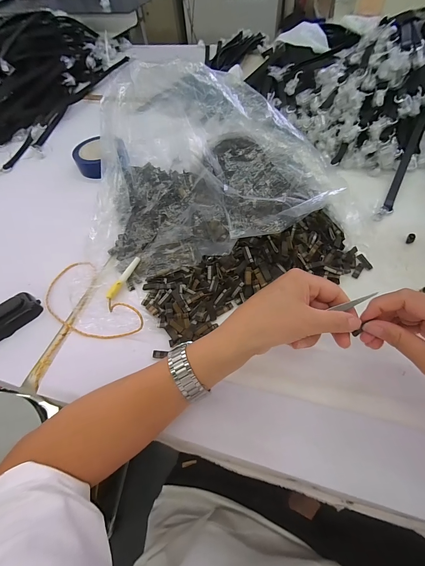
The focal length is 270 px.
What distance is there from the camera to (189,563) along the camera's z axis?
26.1 cm

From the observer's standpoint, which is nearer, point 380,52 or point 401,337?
point 401,337

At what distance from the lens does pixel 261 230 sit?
384mm

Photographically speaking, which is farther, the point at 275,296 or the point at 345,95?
the point at 345,95

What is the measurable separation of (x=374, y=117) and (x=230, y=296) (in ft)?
1.597

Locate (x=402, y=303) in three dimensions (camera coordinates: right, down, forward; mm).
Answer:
(185, 20, 263)

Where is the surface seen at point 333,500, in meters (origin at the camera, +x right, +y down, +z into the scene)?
(0.145, 0.262, 0.324)

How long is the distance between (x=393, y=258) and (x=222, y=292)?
0.288m

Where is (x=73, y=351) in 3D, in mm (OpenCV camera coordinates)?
(-192, 94, 373)

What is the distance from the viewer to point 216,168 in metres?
0.443

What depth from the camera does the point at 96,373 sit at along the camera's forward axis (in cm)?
35.9

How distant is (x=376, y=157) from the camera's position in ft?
1.789

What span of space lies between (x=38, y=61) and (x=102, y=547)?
1.164 metres

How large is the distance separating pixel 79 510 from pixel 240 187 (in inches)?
17.02

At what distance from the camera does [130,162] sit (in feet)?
2.035

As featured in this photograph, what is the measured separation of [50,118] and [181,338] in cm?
78.1

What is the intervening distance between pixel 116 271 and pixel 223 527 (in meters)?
0.397

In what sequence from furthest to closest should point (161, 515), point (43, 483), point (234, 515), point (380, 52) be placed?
point (380, 52), point (161, 515), point (234, 515), point (43, 483)

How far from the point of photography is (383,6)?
108.6 centimetres

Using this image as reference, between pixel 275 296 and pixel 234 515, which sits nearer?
pixel 275 296

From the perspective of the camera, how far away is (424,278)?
41.2 cm

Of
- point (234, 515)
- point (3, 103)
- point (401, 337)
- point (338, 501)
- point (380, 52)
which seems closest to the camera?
point (401, 337)

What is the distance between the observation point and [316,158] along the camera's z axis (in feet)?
1.411
